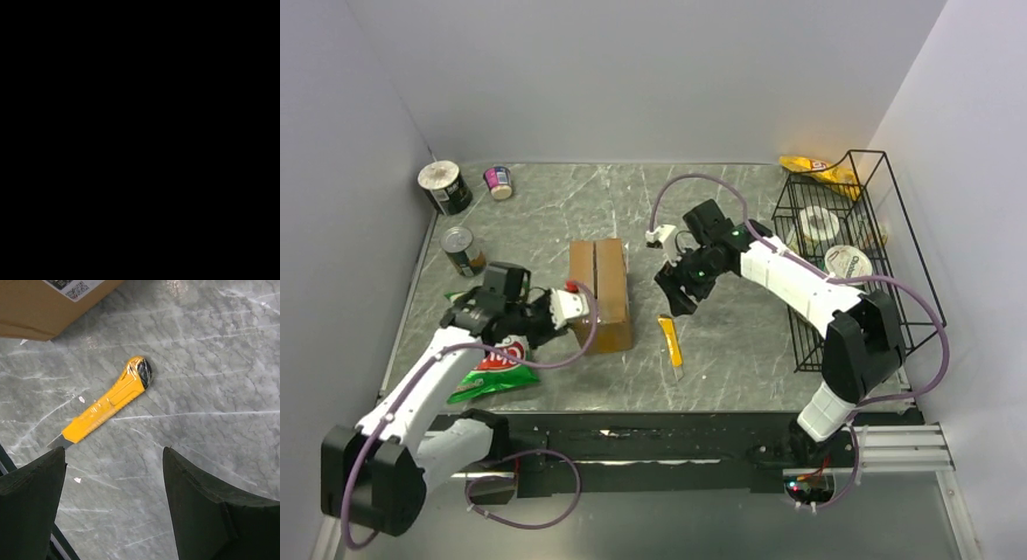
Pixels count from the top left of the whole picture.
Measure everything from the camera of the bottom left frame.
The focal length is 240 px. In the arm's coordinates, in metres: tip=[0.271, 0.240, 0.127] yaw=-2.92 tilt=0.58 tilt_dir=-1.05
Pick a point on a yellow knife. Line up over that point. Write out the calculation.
Yellow knife: pixel (105, 408)
Going straight down, the gripper lands at: (138, 407)
Offset right in the image: about -0.033 m
Offset up in the image: about 0.000 m
Image right, in the arm's axes = (cos(yaw), sin(yaw)) = (cos(-2.92), sin(-2.92)) = (-0.976, -0.220)
Image up, in the arm's axes = (-sin(yaw), cos(yaw)) = (0.220, -0.976)
Move = offset right * image right + offset up * image up = -0.033 * (-0.976, -0.220) + 0.000 * (0.220, -0.976) = (0.032, 0.007) m
Goal = tip + move = (0.271, 0.240) + (0.032, 0.007) = (0.303, 0.247) m
Distance to move = sqrt(0.032^2 + 0.007^2) = 0.033 m
Already lined up (within 0.02 m)? 0.033 >= 0.02, so no
